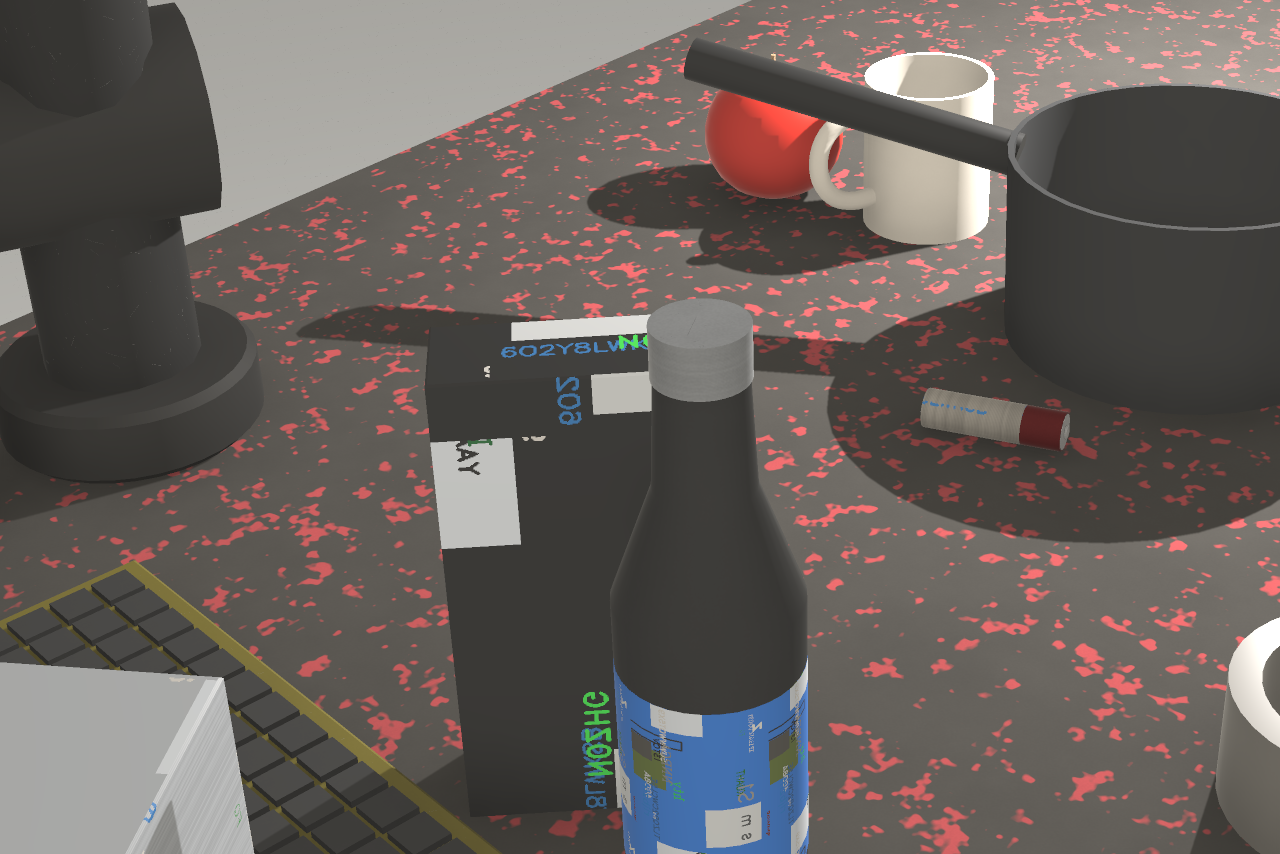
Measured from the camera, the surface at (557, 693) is 76 cm away.
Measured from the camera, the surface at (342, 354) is 109 cm away.
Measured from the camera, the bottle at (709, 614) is 64 cm away.
